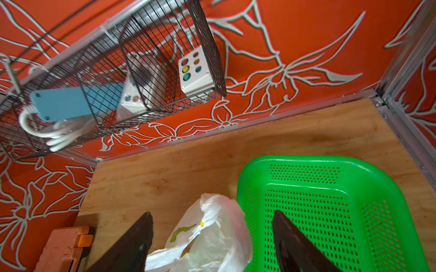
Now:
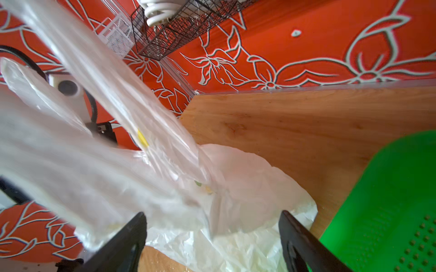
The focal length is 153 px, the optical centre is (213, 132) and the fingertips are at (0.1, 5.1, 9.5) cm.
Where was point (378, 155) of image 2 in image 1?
[241, 173]
